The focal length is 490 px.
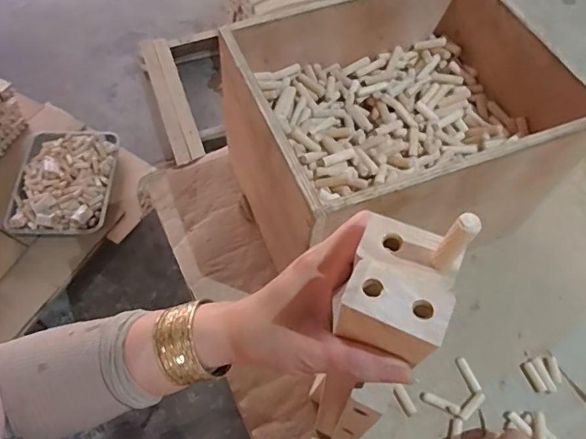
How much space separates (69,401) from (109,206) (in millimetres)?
1265

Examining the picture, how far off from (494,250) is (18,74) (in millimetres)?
2110

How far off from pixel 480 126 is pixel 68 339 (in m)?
0.520

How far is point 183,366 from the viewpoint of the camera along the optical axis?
1.027ft

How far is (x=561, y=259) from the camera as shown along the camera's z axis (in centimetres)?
66.8

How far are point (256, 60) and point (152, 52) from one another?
157.3 centimetres

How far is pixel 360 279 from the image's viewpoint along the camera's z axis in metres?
0.238

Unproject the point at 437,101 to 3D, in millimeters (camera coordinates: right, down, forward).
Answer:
(182, -151, 646)

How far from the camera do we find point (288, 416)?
561 millimetres

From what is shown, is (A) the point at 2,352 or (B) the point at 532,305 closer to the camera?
(A) the point at 2,352

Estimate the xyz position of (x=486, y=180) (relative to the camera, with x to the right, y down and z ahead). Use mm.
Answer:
(183, -37, 489)

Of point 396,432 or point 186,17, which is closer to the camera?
point 396,432

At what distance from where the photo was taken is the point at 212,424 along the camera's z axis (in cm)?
134.2

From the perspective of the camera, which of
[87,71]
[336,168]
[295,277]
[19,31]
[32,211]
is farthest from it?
[19,31]

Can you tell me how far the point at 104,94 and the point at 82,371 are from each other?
185.9cm

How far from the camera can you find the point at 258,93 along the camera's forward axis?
0.490 m

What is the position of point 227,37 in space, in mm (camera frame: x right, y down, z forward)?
(-73, -200, 533)

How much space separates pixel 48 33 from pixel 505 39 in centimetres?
207.0

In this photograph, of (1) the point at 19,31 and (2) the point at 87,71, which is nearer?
(2) the point at 87,71

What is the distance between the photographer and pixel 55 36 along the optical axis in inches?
80.51

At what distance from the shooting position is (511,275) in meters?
0.660

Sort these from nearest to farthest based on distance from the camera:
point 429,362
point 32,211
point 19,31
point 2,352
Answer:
point 2,352 → point 429,362 → point 32,211 → point 19,31

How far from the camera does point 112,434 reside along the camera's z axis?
133.5 centimetres
